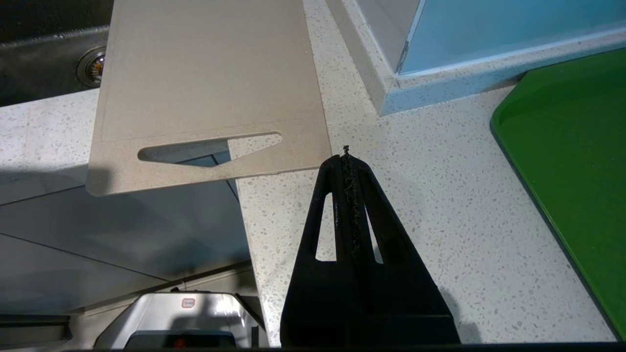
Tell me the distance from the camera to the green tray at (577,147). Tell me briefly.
Looks like 13.5 inches.
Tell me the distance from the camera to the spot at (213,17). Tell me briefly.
Looks like 16.0 inches.
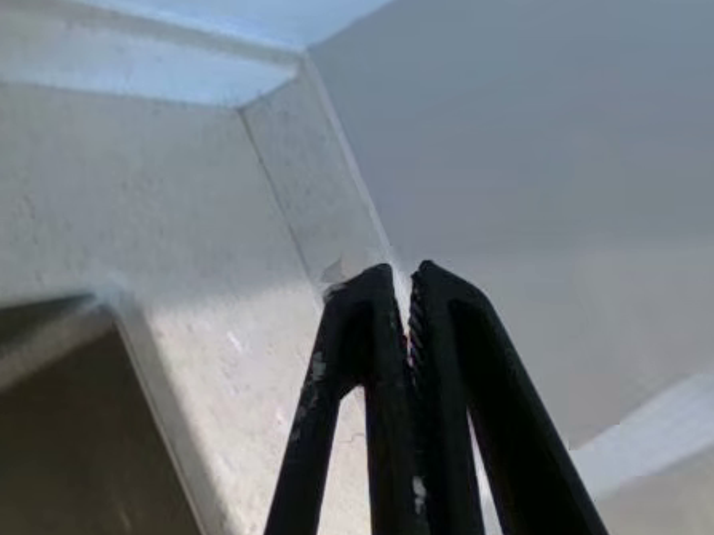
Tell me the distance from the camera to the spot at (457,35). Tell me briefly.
Looks like 21.8 inches.
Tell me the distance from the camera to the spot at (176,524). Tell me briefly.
Looks like 17.3 inches.
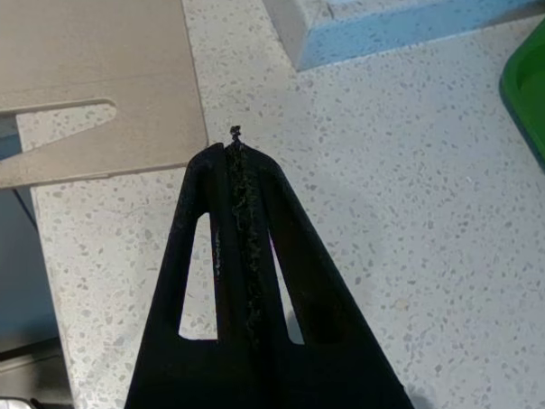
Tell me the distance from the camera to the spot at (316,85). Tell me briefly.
Looks like 14.2 inches.
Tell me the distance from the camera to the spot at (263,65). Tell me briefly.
Looks like 14.1 inches.
